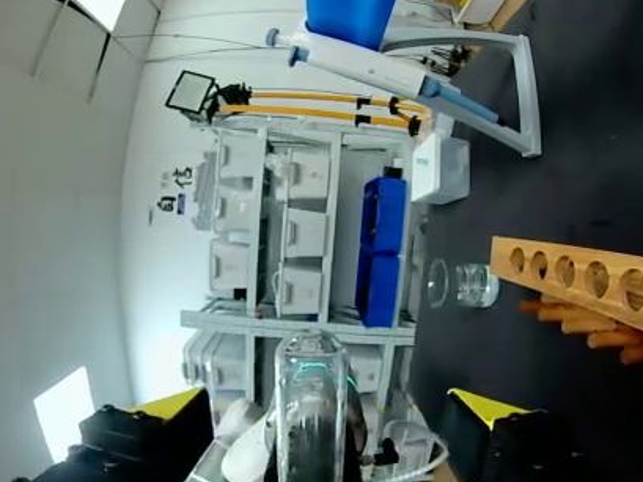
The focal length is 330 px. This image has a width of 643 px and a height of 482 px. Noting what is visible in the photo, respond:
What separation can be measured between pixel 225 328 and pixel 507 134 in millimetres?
1849

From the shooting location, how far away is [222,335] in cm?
211.4

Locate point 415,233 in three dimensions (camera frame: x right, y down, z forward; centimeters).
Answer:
(64.3, -6.2, 221.2)

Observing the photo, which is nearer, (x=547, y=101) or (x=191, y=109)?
(x=547, y=101)

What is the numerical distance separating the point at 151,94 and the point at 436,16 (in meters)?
2.453

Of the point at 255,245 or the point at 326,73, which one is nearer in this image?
the point at 255,245

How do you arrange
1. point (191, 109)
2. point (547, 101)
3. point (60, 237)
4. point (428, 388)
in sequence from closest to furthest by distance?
point (547, 101) < point (428, 388) < point (191, 109) < point (60, 237)

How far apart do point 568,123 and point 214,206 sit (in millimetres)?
1817

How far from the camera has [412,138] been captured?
1.817m

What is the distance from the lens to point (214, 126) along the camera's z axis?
1775 mm

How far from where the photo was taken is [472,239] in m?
0.487

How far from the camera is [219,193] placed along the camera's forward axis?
73.49 inches

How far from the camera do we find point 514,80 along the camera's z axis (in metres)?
0.352

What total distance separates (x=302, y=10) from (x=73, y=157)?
2085mm

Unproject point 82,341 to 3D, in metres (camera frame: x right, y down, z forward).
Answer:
(-1.750, 0.674, 1.871)

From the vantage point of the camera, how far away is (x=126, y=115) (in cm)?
224.5

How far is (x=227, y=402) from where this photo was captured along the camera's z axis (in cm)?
192.4
